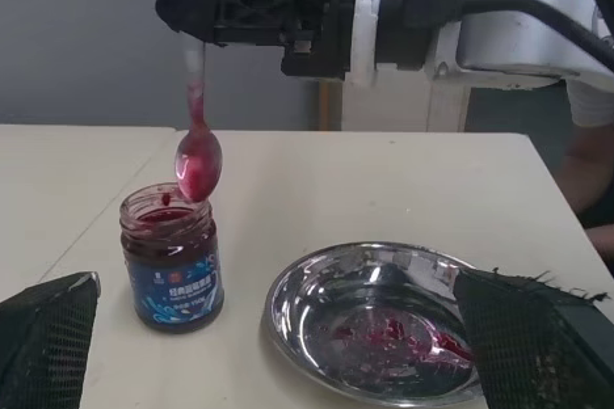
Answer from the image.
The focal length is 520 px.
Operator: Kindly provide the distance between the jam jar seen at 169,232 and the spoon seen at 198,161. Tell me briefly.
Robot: It comes to 4.7 cm.
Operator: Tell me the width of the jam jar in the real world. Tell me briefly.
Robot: 5.1 cm or so.
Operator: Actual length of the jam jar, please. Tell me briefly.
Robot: Best guess, 9.0 cm.
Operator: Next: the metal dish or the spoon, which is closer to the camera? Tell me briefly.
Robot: The spoon, by the look of it.
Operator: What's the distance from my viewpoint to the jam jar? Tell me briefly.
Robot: It's 28.1 cm away.
